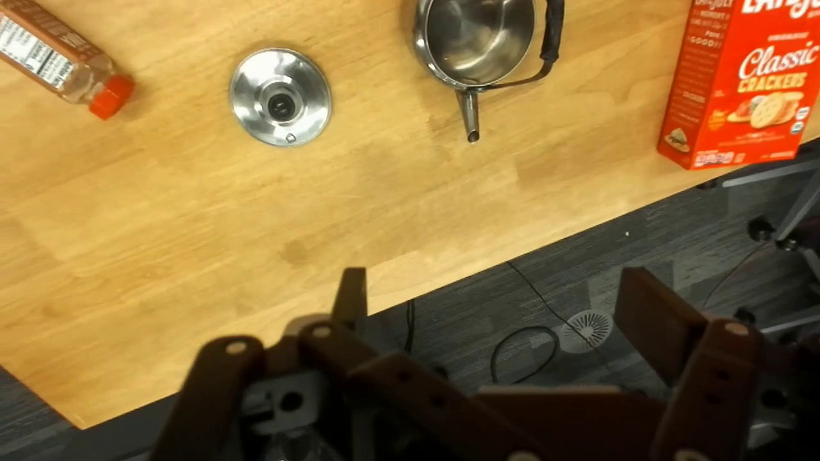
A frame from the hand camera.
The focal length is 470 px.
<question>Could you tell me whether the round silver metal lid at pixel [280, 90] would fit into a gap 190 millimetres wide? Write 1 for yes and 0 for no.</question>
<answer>1</answer>
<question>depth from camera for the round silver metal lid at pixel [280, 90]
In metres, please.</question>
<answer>0.445</answer>
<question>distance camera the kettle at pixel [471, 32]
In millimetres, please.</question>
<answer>459</answer>
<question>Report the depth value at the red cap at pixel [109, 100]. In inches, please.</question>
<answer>15.7</answer>
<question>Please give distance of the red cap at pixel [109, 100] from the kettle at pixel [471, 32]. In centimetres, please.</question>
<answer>33.0</answer>
